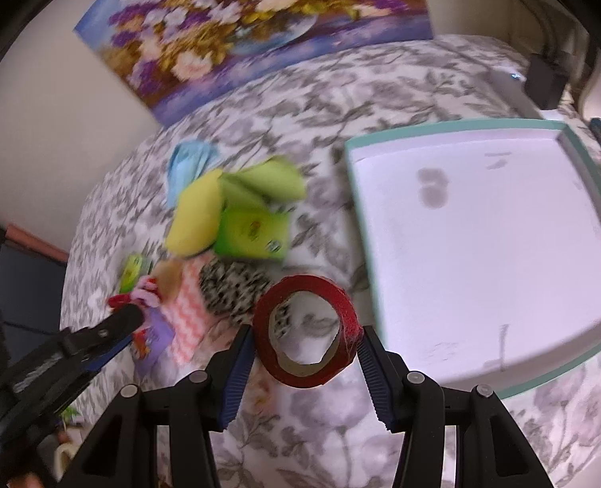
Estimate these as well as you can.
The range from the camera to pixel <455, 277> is 161 millimeters.
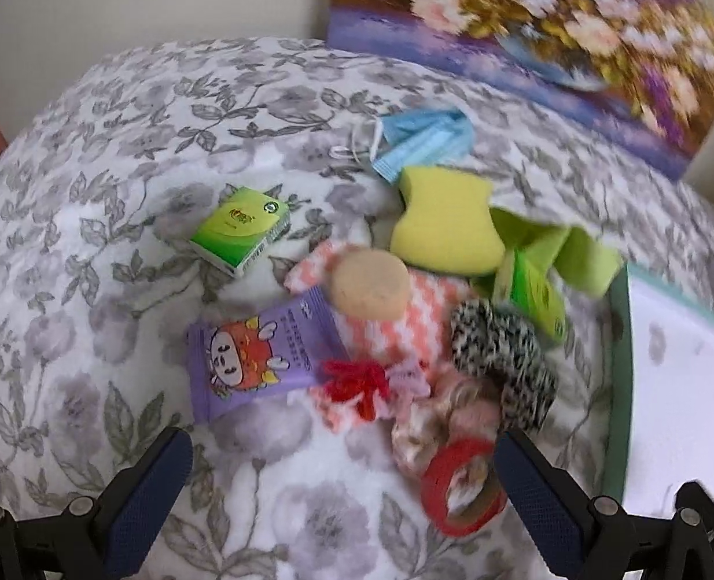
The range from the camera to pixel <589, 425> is 213 millimeters.
